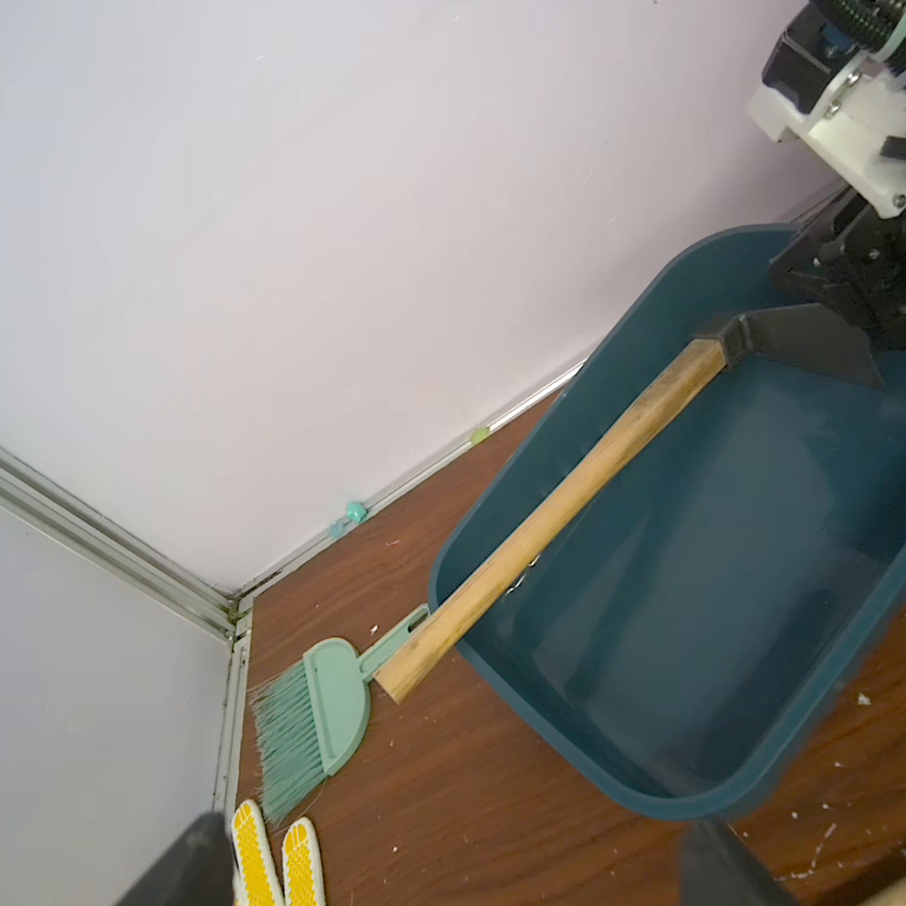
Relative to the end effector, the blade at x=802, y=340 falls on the right.
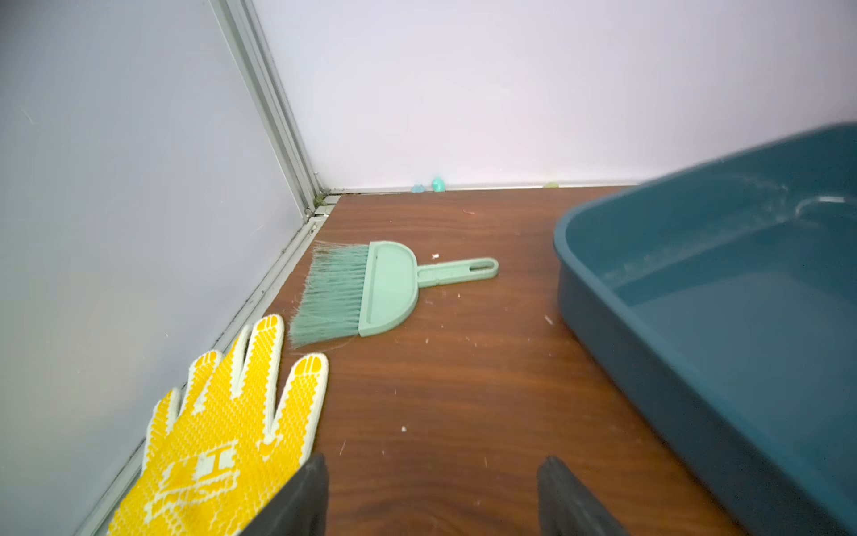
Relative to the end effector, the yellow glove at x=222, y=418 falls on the left.
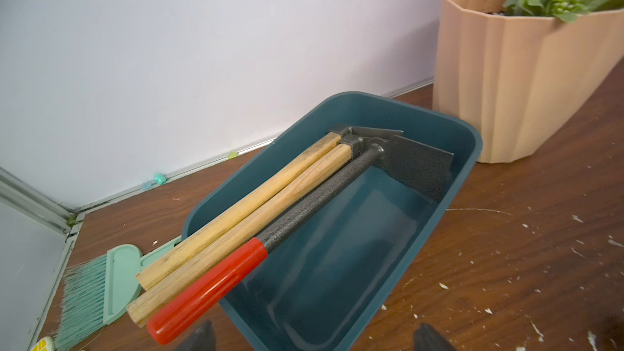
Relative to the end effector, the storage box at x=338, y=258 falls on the right.
